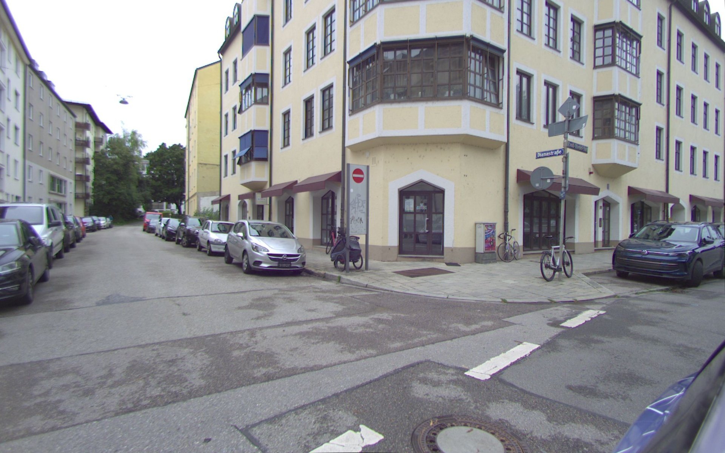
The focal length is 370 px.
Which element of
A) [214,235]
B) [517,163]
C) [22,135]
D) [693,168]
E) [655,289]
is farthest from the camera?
[22,135]

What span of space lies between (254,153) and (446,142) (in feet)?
42.4

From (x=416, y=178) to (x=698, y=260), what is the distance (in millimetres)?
7627

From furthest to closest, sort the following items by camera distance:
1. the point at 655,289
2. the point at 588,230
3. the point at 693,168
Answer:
the point at 693,168 > the point at 588,230 > the point at 655,289

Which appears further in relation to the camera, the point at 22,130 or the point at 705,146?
the point at 22,130

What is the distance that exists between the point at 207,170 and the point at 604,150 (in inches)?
1412

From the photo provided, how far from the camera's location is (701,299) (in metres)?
7.75

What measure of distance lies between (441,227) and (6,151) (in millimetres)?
32632

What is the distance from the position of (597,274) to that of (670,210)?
16535mm

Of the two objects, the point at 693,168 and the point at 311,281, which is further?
the point at 693,168

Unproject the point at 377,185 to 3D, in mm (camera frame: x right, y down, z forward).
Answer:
(677, -1229, 13005)

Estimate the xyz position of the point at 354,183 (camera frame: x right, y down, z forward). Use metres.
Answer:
(-0.10, -1.04, 10.42)

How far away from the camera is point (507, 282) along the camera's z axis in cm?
921

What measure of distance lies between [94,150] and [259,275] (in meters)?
81.9

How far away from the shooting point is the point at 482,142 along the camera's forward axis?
1266 centimetres

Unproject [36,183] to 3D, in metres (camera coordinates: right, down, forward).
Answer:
(-31.05, -3.62, 36.28)

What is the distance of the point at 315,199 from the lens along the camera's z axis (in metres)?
17.1

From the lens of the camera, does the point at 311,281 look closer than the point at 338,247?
Yes

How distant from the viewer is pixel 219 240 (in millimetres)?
14823

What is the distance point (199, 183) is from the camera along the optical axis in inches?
1565

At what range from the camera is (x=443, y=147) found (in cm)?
1230

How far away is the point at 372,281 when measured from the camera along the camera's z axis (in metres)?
9.02

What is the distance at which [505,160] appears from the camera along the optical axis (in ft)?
44.2
